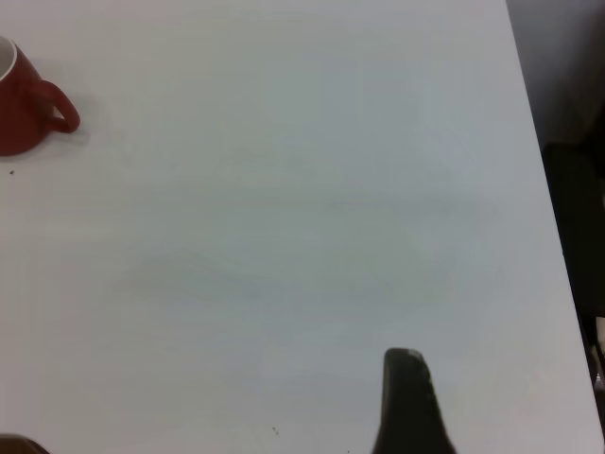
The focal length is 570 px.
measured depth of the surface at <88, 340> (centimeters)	48.5
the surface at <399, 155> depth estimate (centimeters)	57.7
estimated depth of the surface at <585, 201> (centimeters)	99.0
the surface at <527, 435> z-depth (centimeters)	44.5
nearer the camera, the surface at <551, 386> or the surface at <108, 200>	surface at <551, 386>
